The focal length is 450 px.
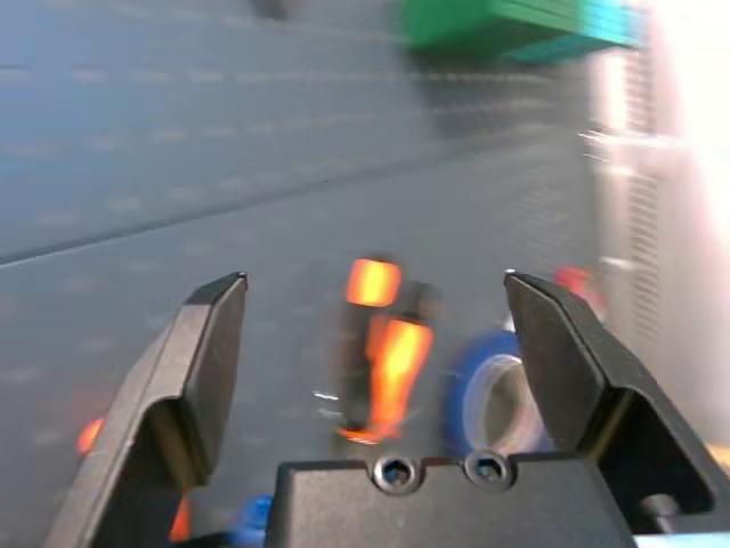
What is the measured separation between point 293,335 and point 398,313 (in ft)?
0.29

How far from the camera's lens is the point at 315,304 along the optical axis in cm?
24.6

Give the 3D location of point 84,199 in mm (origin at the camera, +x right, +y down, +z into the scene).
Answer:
(-107, -30, 169)

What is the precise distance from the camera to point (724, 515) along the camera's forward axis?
61 millimetres

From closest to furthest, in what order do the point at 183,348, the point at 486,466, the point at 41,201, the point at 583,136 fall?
1. the point at 486,466
2. the point at 183,348
3. the point at 41,201
4. the point at 583,136

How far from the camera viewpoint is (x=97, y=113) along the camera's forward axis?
0.17m

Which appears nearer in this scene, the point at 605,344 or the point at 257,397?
the point at 605,344

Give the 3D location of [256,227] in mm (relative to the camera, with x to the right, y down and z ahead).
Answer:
(-54, -25, 221)

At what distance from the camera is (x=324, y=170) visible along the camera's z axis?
0.25 meters

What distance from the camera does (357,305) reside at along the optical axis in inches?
10.64

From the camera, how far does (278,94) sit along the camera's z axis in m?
0.23

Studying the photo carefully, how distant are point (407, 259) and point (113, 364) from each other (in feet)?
0.62

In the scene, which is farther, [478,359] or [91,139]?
[478,359]

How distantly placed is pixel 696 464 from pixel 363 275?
21.6 centimetres

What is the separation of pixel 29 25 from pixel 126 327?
0.11 m

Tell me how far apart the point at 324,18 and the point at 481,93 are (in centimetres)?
17.9

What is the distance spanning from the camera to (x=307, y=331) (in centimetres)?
24.1

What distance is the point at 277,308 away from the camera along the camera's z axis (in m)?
0.23

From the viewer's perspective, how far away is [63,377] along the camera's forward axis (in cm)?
16.3

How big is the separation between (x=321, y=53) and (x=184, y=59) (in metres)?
0.09

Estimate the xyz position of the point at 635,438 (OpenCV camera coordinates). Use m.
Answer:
(0.048, 0.029, 0.078)

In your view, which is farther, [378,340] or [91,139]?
[378,340]

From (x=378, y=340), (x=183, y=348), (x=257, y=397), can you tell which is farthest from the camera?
(x=378, y=340)
